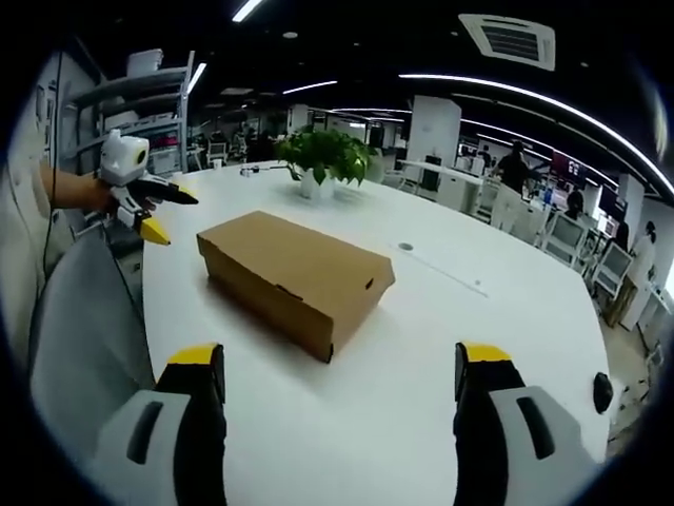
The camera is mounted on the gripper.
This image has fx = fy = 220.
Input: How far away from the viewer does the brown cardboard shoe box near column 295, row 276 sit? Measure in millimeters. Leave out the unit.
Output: 264
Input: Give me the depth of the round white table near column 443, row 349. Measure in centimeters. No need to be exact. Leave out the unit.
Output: 28
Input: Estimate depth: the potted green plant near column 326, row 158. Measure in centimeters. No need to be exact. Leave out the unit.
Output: 73
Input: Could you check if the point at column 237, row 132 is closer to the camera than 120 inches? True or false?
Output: False.
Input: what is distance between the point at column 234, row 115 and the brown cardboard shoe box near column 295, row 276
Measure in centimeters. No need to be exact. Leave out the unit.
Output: 698
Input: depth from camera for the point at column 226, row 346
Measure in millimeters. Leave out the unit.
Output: 257
